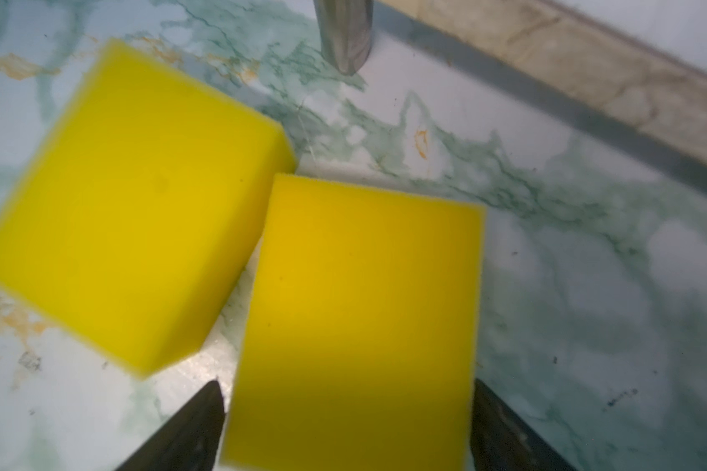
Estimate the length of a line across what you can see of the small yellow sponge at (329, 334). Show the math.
Actual span ≈ 6.9 cm
Opposite edges: (248, 321), (474, 357)
Span in pixels = √((474 − 248)² + (357 − 321)²) = 229 px
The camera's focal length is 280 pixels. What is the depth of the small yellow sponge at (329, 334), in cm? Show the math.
Distance from the camera = focal length × actual span ÷ span in pixels = 280 × 6.9 ÷ 229 = 8.4 cm
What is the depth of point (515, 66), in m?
0.068
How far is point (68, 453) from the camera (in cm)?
10.8
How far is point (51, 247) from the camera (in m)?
0.088
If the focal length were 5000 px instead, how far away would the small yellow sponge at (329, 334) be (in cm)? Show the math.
Distance from the camera = focal length × actual span ÷ span in pixels = 5000 × 6.9 ÷ 229 = 150.7 cm
